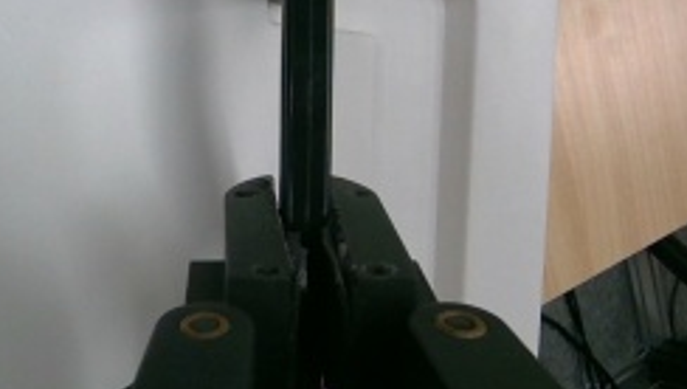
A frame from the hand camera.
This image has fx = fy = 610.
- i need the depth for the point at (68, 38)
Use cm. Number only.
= 15.5
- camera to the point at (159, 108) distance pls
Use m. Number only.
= 0.170
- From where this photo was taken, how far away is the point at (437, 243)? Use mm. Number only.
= 232
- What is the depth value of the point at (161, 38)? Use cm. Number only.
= 16.8
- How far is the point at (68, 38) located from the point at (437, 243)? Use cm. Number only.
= 14.5
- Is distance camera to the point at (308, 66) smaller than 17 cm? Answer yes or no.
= Yes.
